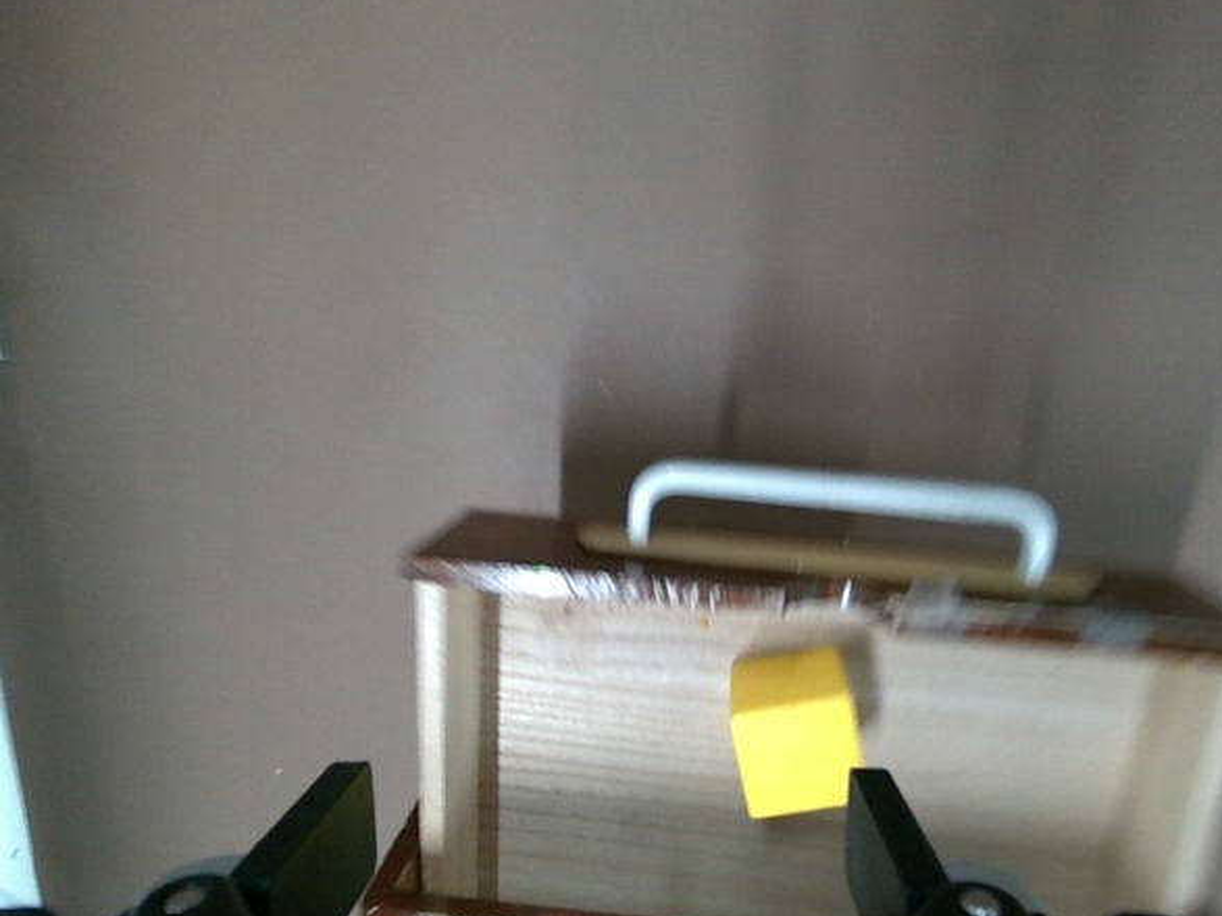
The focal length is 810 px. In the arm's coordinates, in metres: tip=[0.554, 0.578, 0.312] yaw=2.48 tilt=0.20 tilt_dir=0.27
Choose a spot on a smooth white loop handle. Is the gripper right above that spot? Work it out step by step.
Smooth white loop handle: pixel (700, 479)
Spot straight below the gripper: (713, 447)
Error right in the picture ~ 0.004 m
Error up in the picture ~ 0.019 m (measured in the arm's xy plane; from this camera angle, the point appears below the landing spot)
Picture right, in the arm's axes = (cos(yaw), sin(yaw)) = (cos(2.48), sin(2.48)) = (-0.789, 0.614)
Picture up, in the arm's axes = (-sin(yaw), cos(yaw)) = (-0.614, -0.789)
Move = error right * picture right + error up * picture up = 0.004 * (-0.789, 0.614) + 0.019 * (-0.614, -0.789) = (-0.015, -0.013) m
Target = tip + move = (0.554, 0.578) + (-0.015, -0.013) = (0.539, 0.565) m
Length of the move = sqrt((-0.015)**2 + (-0.013)**2) = 0.01985 m
Lined up (within 0.02 m)? 0.01985 < 0.02, so yes
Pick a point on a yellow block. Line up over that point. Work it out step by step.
Yellow block: pixel (794, 704)
Spot straight below the gripper: (713, 447)
Error right in the picture ~ 0.043 m
Error up in the picture ~ -0.075 m
Picture right, in the arm's axes = (cos(yaw), sin(yaw)) = (cos(2.48), sin(2.48)) = (-0.789, 0.614)
Picture up, in the arm's axes = (-sin(yaw), cos(yaw)) = (-0.614, -0.789)
Move = error right * picture right + error up * picture up = 0.043 * (-0.789, 0.614) + (-0.075) * (-0.614, -0.789) = (0.012, 0.086) m
Target = tip + move = (0.554, 0.578) + (0.012, 0.086) = (0.566, 0.664) m
Length of the move = sqrt(0.012**2 + 0.086**2) = 0.087 m
Lined up to begin with (within 0.02 m)? 0.087 >= 0.02, so no
